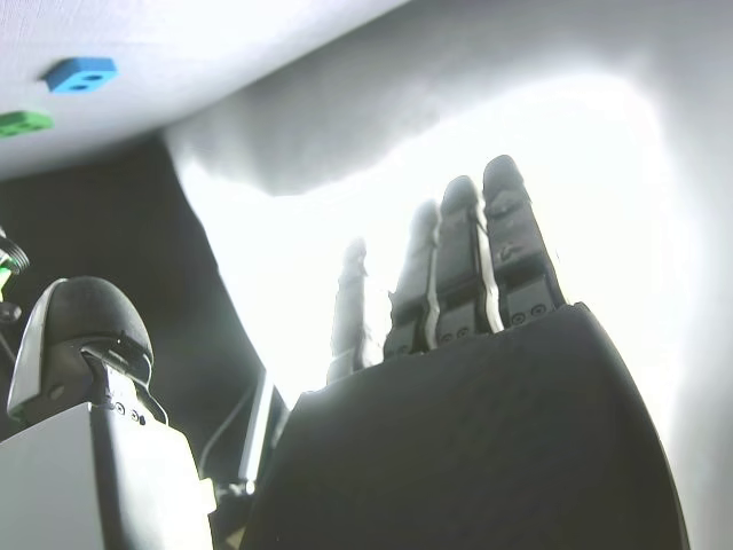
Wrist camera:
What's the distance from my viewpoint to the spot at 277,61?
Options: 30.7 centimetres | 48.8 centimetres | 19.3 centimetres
30.7 centimetres
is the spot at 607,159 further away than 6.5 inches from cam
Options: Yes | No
Yes
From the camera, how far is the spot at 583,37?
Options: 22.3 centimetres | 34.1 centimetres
22.3 centimetres
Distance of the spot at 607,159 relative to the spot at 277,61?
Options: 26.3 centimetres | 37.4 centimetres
26.3 centimetres
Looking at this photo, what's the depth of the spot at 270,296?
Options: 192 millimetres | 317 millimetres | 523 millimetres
523 millimetres
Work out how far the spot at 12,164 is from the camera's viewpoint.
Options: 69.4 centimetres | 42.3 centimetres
42.3 centimetres
